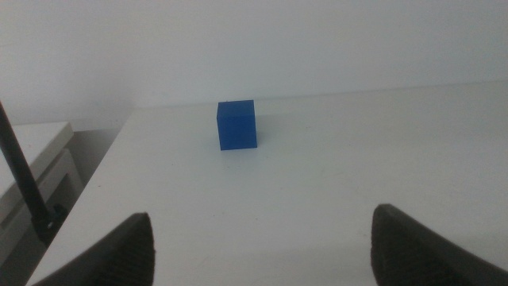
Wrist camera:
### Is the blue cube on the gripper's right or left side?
left

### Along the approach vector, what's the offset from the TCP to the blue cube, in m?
0.363

